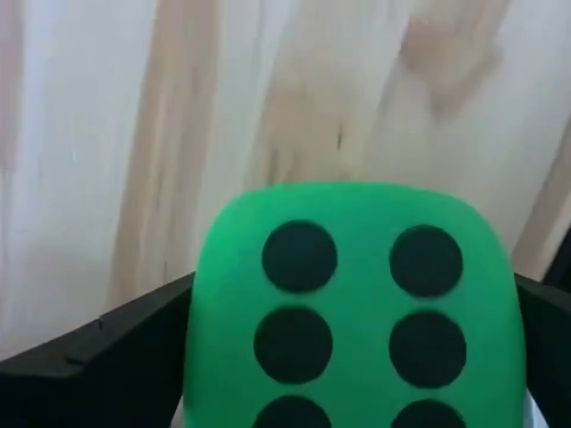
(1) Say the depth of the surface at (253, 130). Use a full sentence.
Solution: The surface at (253, 130) appears at a camera distance of 15.5cm.
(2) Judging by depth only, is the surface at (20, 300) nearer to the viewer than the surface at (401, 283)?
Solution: No
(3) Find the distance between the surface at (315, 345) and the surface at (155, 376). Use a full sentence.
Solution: The actual distance between the surface at (315, 345) and the surface at (155, 376) is close to 3.3cm.
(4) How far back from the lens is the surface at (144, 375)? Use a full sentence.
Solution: The surface at (144, 375) lies at roughly 7.5cm from the camera.
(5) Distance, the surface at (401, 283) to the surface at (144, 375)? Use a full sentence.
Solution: The direct distance between the surface at (401, 283) and the surface at (144, 375) works out to 5.5cm.
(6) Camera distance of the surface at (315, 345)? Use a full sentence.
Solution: Looking through the camera, the surface at (315, 345) is about 8.3cm away.
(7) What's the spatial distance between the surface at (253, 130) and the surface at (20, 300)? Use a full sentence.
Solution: In the real scene, the surface at (253, 130) and the surface at (20, 300) are separated by 13.2cm, point to point.
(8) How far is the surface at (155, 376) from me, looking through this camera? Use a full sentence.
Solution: The distance between the lens and the surface at (155, 376) is 7.9cm.
